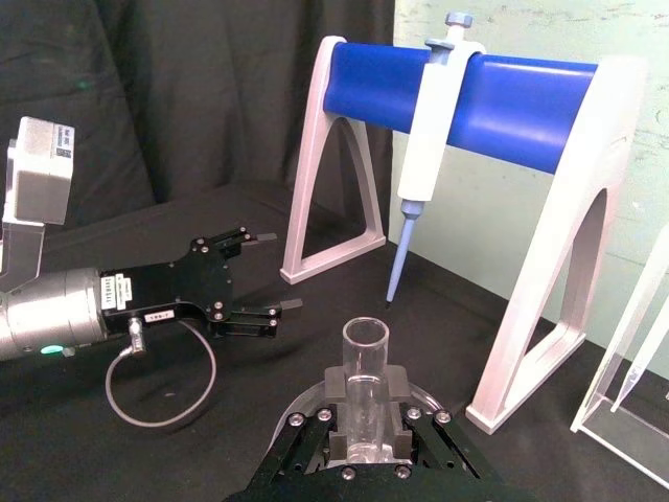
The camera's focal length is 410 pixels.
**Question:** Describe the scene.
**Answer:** A black gripper in the foreground holds a clear glass tube, while another robot arm with an open gripper reaches in from the left. Behind them, a pipette hangs from a blue bar on a stand with pale legs. The table is covered in black cloth, with a dark curtain and a pale wall behind it.

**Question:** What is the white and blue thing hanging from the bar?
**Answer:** It is a pipette.

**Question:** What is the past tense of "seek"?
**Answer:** The past tense of "seek" is "sought".

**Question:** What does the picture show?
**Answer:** Two robot grippers work at a black-covered table with a glass tube and a pipette hanging on a stand.

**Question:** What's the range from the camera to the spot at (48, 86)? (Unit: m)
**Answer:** 0.554 meters

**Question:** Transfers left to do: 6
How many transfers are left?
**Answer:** There are 6 transfers left.

